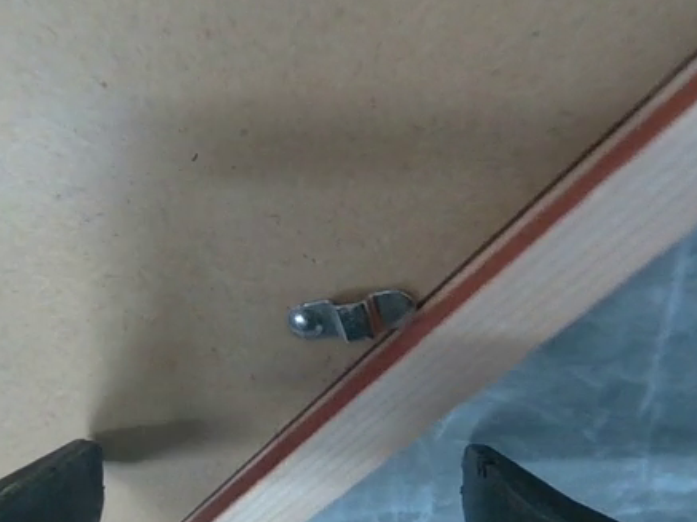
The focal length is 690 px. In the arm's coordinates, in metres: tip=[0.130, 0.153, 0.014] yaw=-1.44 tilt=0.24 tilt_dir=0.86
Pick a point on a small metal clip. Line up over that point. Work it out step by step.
Small metal clip: pixel (356, 321)
Where the gripper would land: (279, 454)
Offset right in the image ≈ 0.015 m
Offset up in the image ≈ 0.033 m
Image right, in the arm's axes = (cos(yaw), sin(yaw)) = (cos(-1.44), sin(-1.44)) = (0.130, -0.991)
Image up, in the arm's axes = (-sin(yaw), cos(yaw)) = (0.991, 0.130)
Move = offset right × image right + offset up × image up = 0.015 × (0.130, -0.991) + 0.033 × (0.991, 0.130) = (0.035, -0.011) m
Target = tip + move = (0.130, 0.153) + (0.035, -0.011) = (0.165, 0.142) m
Length of the move = √(0.035² + (-0.011)²) = 0.037 m
Already lined up (within 0.02 m)? 0.037 ≥ 0.02, so no
